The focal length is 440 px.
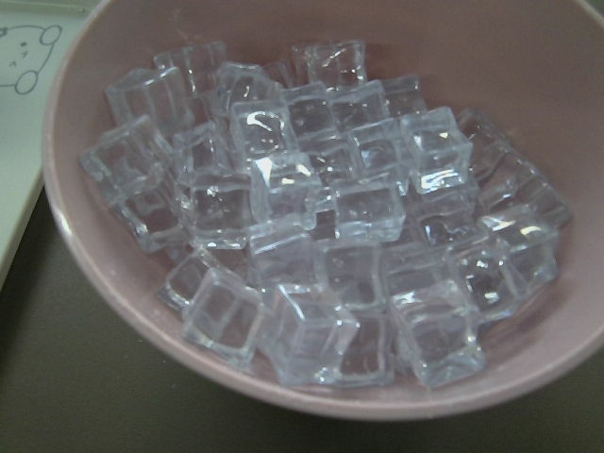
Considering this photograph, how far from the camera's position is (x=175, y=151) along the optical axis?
0.555 feet

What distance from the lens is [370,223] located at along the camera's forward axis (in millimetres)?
162

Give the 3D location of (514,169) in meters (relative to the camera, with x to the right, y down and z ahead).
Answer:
(0.088, -0.025, 0.183)

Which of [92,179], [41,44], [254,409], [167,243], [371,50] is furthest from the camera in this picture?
[41,44]

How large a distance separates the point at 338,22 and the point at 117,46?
0.333 feet

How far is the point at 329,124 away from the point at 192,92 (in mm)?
58

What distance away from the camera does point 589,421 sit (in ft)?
0.623

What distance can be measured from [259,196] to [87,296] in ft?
0.352

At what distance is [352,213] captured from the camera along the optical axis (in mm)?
163

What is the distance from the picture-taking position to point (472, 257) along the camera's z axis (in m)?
0.154

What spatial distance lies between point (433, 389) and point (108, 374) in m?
0.141

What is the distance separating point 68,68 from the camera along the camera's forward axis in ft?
0.455

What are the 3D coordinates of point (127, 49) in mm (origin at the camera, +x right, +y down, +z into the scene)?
(-65, -67, 164)

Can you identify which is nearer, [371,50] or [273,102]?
[273,102]

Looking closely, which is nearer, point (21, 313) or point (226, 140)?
point (226, 140)

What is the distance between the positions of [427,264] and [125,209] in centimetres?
10.7

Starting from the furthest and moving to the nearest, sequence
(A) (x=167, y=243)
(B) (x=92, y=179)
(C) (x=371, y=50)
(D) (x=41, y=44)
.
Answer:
(D) (x=41, y=44) > (C) (x=371, y=50) > (A) (x=167, y=243) > (B) (x=92, y=179)

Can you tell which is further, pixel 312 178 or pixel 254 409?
pixel 254 409

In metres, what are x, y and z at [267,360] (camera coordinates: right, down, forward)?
(-0.011, 0.041, 0.138)

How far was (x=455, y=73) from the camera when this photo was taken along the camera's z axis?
207 millimetres

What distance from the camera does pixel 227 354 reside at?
13.4 cm

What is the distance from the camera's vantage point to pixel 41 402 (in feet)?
0.616

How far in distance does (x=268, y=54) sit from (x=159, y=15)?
54 mm
